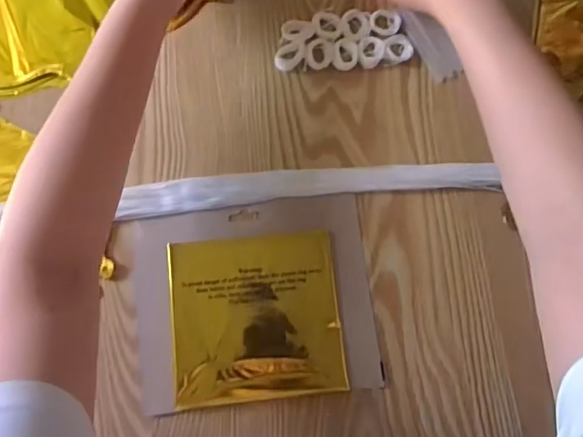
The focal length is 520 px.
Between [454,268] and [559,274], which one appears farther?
[454,268]

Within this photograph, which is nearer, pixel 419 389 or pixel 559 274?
pixel 559 274

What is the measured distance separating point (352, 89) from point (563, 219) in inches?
8.41

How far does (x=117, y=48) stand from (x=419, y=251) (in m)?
0.291

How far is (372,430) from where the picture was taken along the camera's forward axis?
0.430 metres

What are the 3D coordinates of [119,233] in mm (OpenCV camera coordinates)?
(-149, 13, 442)

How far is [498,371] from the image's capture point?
44.6 centimetres

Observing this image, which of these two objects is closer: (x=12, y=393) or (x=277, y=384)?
(x=12, y=393)

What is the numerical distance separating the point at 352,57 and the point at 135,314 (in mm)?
297

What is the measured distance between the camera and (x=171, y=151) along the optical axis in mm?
460

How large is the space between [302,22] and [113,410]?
1.226 ft

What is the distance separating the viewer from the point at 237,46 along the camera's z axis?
479mm

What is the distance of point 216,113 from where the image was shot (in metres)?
0.468

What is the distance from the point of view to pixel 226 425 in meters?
0.423

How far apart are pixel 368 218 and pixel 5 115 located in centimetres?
33.8

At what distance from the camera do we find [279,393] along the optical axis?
42.9cm

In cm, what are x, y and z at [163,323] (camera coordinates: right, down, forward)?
(-10.6, 8.7, 42.7)

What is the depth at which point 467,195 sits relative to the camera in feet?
1.537

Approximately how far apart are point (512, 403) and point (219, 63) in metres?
0.386

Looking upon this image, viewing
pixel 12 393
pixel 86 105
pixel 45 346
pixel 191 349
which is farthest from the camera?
pixel 191 349

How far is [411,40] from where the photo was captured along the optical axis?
489 mm

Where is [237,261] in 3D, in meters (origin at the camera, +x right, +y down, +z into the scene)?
(-0.045, 0.036, 0.439)

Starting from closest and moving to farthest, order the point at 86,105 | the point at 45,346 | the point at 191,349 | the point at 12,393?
the point at 12,393 < the point at 45,346 < the point at 86,105 < the point at 191,349
